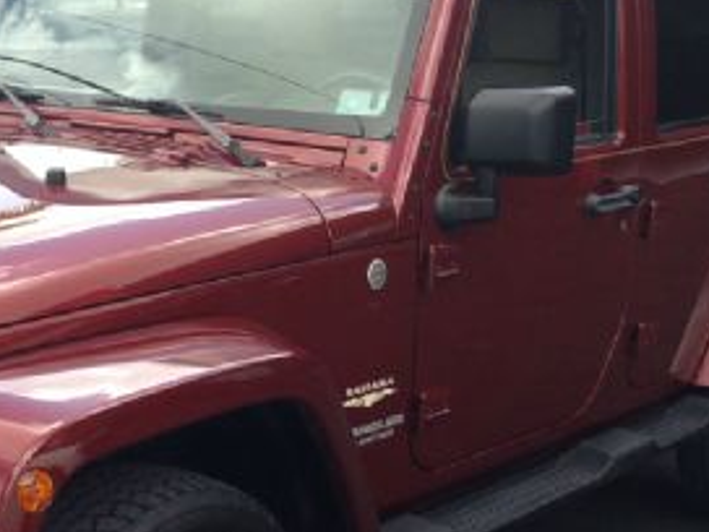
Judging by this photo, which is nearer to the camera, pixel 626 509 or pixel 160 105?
pixel 160 105

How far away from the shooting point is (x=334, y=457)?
325 centimetres

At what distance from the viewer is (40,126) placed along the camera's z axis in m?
4.01

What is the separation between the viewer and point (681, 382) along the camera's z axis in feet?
15.7

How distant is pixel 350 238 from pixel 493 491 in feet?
3.08

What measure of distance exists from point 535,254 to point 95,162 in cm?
109

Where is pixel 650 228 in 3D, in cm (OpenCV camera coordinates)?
(78, -10, 444)

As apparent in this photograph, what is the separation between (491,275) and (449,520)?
0.58 metres

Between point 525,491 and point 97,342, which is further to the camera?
point 525,491

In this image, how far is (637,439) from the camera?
4.49m

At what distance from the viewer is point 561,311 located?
13.5 feet

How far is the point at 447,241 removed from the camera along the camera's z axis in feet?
12.1

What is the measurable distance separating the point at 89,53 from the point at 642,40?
144cm

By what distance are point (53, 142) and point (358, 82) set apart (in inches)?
30.4

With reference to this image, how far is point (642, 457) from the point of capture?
14.6 ft

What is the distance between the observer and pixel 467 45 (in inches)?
147

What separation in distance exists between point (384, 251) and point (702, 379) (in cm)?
160

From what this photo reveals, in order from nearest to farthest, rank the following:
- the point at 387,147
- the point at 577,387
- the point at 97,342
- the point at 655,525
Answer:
the point at 97,342, the point at 387,147, the point at 577,387, the point at 655,525

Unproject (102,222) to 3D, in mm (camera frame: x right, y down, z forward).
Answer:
(-484, -84, 3112)

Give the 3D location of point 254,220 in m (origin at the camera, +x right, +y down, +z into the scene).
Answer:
(-0.20, -0.09, 3.27)

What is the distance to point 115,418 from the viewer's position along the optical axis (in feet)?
8.83

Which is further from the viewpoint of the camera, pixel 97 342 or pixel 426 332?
pixel 426 332

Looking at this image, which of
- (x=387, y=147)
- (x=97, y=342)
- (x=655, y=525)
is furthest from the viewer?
(x=655, y=525)
